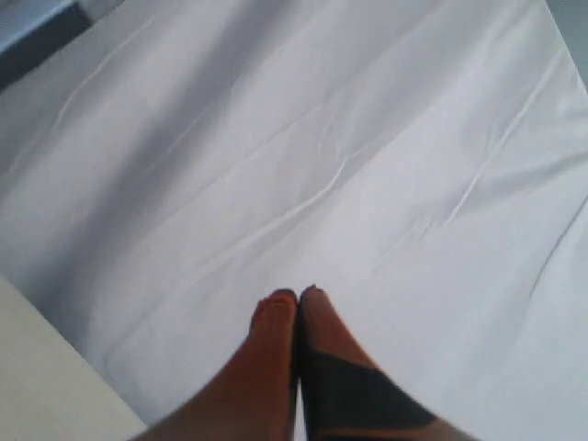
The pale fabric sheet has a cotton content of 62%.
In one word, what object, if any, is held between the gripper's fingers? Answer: Nothing
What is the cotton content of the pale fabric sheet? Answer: 62% cotton
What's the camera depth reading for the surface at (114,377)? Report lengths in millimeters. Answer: 723
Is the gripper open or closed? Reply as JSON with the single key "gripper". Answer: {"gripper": "closed"}
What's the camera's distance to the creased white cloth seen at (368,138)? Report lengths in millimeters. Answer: 740
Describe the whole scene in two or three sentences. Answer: A large, pale, wrinkled sheet of fabric fills most of the view, with creases running diagonally across it. Two reddish-brown gripper fingers rise from the bottom edge, and a plain beige surface shows at the lower left. Darker grey areas are visible in the upper corners.
